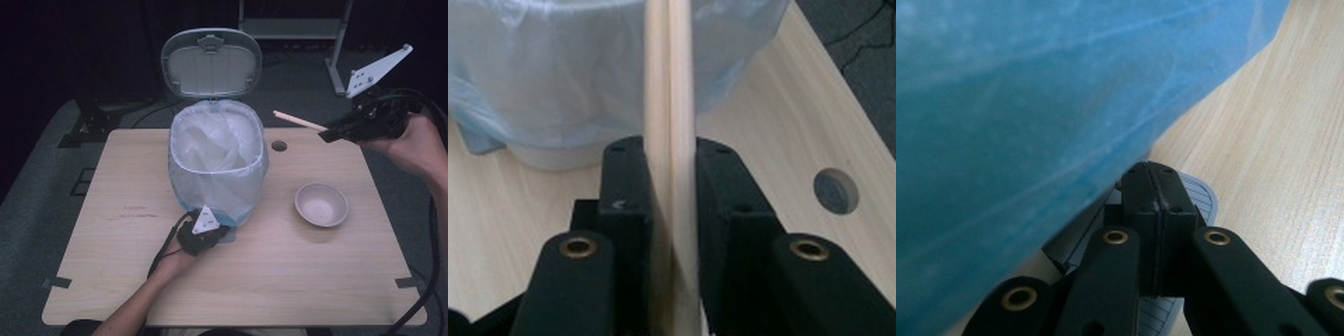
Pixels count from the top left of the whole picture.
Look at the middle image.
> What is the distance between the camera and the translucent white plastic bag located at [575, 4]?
0.190 m
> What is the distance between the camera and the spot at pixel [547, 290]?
0.060 m
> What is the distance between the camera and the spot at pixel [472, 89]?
0.293 m
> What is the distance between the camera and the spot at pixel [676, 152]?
0.097 m
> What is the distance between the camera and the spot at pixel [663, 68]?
0.107 m
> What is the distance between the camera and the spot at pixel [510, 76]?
0.221 m
